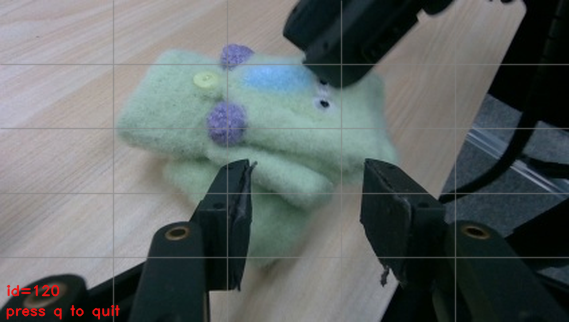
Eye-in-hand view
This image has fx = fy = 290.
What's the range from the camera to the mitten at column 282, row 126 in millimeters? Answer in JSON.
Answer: {"answer_mm": 107}
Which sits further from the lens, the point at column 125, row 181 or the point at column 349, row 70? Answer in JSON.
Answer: {"answer": "point at column 125, row 181"}
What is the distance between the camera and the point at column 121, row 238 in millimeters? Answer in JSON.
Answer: {"answer_mm": 123}
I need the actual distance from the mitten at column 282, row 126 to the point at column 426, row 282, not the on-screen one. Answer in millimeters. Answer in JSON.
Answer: {"answer_mm": 66}
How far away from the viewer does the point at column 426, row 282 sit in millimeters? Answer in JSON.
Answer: {"answer_mm": 71}
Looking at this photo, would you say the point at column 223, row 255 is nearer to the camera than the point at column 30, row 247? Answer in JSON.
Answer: {"answer": true}
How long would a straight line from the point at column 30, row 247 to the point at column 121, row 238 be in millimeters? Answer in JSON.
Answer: {"answer_mm": 34}
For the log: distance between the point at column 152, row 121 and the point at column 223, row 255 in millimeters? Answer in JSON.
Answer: {"answer_mm": 67}
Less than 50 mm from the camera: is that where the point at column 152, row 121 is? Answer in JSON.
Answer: {"answer": false}
